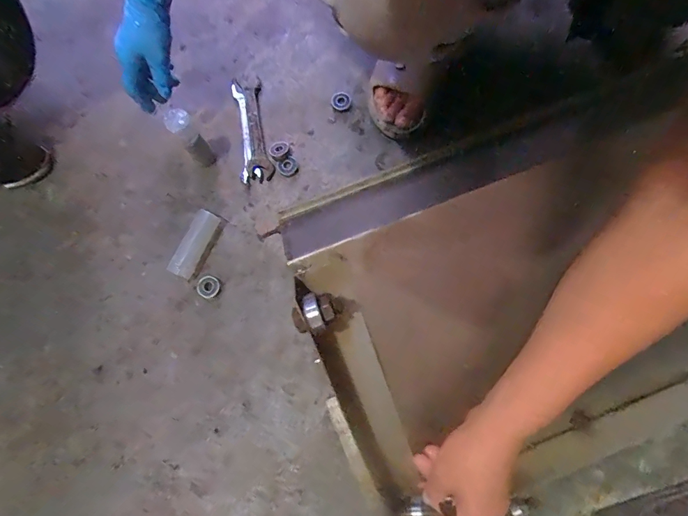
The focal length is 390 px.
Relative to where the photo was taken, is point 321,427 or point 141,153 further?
point 141,153

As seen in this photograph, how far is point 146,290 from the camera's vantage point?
1.924ft

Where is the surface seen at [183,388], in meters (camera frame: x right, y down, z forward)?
(-0.223, 0.182, 0.544)

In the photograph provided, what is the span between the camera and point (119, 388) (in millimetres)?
553

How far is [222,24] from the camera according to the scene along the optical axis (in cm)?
65.6

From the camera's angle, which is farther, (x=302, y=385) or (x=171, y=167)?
(x=171, y=167)

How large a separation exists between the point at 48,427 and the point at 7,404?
6.5 cm

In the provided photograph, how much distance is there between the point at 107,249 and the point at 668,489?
0.835m

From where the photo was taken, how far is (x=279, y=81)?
2.105ft

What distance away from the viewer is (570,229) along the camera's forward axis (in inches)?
13.72

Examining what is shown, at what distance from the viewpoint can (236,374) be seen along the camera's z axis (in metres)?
0.545

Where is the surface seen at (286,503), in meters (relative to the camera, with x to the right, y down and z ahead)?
(-0.076, 0.319, 0.510)

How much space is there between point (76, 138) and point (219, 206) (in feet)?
0.892

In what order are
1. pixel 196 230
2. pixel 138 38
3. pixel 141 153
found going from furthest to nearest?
1. pixel 141 153
2. pixel 196 230
3. pixel 138 38

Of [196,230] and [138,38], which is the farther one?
[196,230]

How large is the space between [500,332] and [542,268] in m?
0.073

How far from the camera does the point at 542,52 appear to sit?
1.086ft

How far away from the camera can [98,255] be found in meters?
0.588

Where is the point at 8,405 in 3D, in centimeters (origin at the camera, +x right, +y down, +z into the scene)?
(-46.2, 20.3, 54.0)

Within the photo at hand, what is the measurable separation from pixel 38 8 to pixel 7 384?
596 millimetres

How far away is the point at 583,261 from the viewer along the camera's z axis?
11.95 inches

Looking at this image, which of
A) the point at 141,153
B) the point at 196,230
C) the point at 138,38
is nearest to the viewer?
the point at 138,38

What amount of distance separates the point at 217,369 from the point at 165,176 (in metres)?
0.313
